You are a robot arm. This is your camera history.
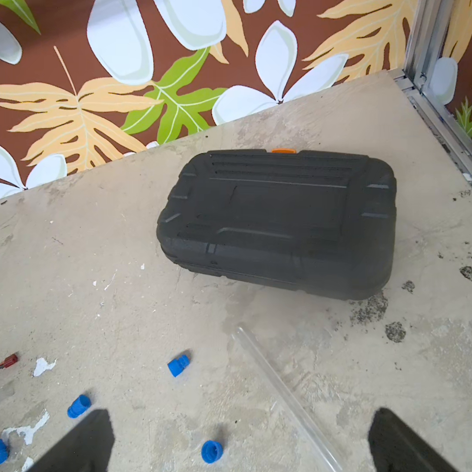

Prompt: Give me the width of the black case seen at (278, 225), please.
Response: 142mm

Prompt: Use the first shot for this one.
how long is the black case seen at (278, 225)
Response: 240mm

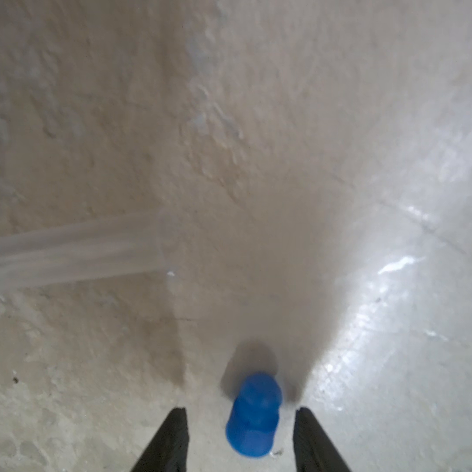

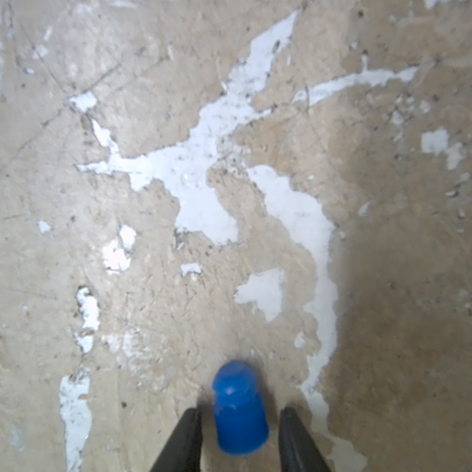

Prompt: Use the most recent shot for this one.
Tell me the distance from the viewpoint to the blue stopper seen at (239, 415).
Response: 86mm

